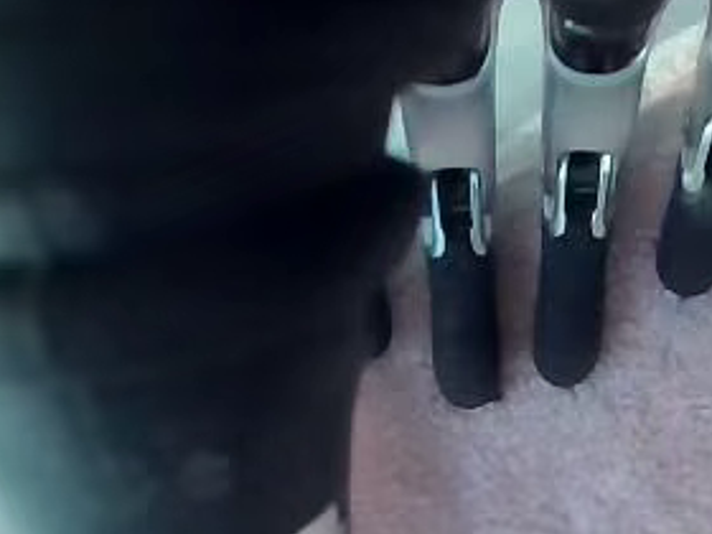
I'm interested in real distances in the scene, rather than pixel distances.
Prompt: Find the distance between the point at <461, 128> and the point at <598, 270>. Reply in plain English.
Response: The distance of the point at <461, 128> from the point at <598, 270> is about 4.6 cm.

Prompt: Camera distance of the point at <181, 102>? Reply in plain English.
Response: The estimated depth of the point at <181, 102> from the camera is 4.8 cm.

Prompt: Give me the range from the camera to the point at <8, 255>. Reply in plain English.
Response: Along the camera's viewing axis, the point at <8, 255> is 5.2 cm out.

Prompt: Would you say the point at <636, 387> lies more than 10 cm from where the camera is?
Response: yep

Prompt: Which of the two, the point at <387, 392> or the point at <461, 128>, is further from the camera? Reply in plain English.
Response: Depth comparison of the point at <387, 392> and the point at <461, 128>: the farther is the point at <387, 392>.

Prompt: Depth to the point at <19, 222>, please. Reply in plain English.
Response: Seen from the camera, the point at <19, 222> lies at a depth of 5.1 cm.

